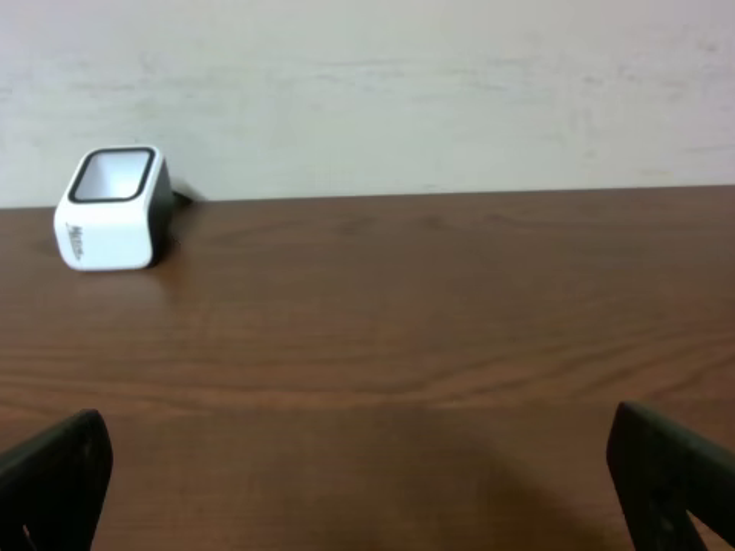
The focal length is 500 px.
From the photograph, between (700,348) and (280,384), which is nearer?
(280,384)

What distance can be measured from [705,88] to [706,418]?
43.1 centimetres

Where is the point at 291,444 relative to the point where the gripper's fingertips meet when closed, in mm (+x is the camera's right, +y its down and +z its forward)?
(-42, 67, 202)

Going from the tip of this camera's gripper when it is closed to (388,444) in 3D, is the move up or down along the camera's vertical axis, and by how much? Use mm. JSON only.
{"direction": "down", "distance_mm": 66}

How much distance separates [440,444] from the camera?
0.30 meters

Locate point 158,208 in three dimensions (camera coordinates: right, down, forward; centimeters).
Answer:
(-20.9, -6.7, 48.8)

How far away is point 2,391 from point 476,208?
0.48m

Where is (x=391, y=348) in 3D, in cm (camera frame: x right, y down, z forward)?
(1.7, 5.4, 37.3)

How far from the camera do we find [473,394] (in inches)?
13.03

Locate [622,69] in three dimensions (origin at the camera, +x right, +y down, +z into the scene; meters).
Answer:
(0.281, -0.228, 0.553)

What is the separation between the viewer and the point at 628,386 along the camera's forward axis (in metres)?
0.33

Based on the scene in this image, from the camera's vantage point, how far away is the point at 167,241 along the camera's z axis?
1.736 ft

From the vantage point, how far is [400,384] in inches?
13.35

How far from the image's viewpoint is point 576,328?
1.274 ft

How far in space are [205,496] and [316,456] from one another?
0.06 m

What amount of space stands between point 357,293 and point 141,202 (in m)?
0.22

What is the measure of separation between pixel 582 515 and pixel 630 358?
0.462ft

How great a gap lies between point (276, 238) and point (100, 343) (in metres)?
0.21

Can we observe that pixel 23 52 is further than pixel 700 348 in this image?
Yes

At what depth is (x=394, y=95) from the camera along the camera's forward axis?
1.828 ft

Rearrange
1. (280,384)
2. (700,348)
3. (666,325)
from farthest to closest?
1. (666,325)
2. (700,348)
3. (280,384)

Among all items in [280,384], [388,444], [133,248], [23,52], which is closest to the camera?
[388,444]

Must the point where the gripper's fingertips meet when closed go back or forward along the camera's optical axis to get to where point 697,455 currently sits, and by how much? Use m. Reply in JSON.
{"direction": "back", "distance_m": 0.022}

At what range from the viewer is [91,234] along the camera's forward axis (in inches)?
17.73

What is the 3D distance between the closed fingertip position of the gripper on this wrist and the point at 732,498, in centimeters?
5.9

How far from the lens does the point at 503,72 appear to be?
549 mm

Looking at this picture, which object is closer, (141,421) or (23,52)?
(141,421)
